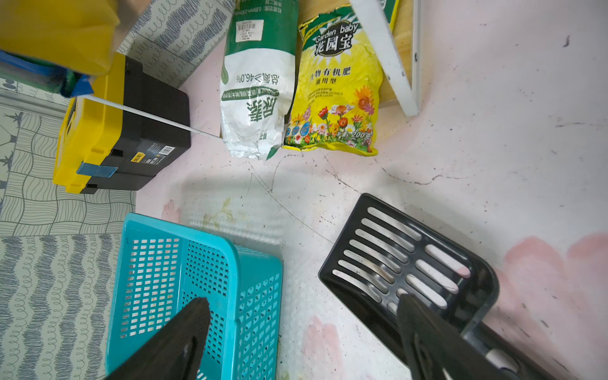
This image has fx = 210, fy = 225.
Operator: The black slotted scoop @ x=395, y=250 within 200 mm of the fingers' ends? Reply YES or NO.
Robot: YES
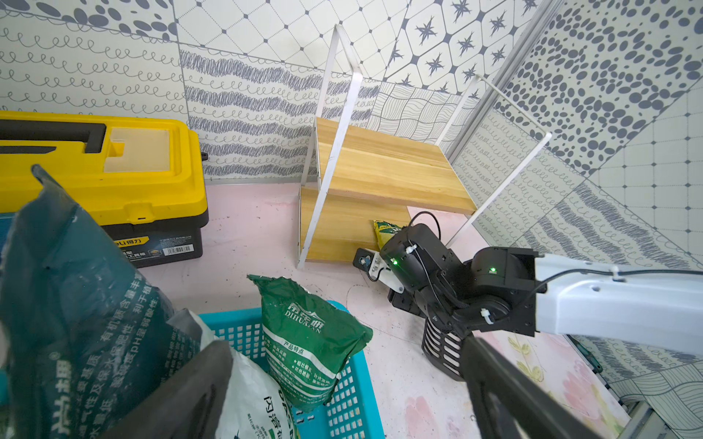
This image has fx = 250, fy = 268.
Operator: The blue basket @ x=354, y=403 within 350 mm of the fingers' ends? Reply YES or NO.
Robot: YES
